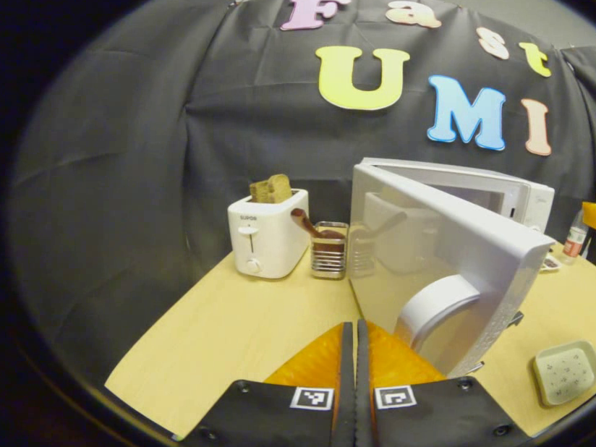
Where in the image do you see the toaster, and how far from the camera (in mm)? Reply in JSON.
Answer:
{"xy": [267, 234], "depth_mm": 474}

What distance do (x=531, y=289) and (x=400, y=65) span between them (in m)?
0.952

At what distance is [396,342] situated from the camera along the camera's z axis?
10.4 centimetres

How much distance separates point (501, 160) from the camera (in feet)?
2.165

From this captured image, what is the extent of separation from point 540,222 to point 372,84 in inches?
29.59

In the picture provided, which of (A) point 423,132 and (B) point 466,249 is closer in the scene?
(B) point 466,249

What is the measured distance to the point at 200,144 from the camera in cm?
78.3

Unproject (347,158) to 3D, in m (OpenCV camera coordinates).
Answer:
(0.170, -0.268, 0.785)

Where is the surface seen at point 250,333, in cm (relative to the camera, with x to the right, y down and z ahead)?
(-9.2, 21.0, 35.1)

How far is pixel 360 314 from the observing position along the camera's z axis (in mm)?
390

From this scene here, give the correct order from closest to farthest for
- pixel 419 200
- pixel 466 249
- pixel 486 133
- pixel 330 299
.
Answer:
pixel 466 249, pixel 419 200, pixel 330 299, pixel 486 133

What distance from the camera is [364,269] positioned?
0.354 metres

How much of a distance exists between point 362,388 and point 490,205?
0.507m

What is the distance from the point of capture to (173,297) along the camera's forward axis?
2.509 feet

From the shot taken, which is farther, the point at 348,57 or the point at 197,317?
the point at 348,57

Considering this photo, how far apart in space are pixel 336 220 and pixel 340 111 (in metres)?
0.458

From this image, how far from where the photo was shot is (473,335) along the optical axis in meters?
0.093

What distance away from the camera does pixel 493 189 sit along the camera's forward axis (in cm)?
32.9
